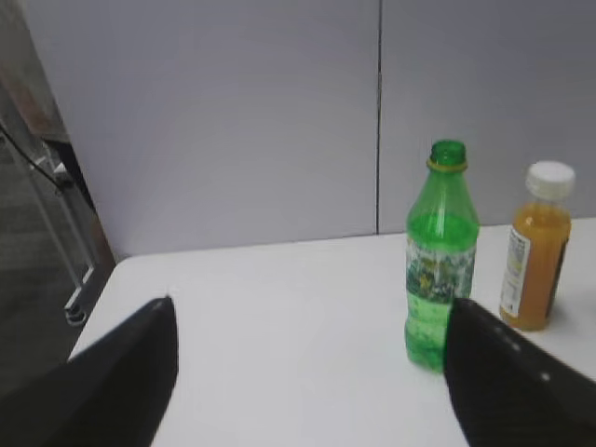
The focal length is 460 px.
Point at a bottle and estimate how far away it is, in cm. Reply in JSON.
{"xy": [443, 225], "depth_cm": 37.2}
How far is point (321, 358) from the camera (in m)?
0.445
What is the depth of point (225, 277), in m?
0.550
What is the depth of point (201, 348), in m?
0.459
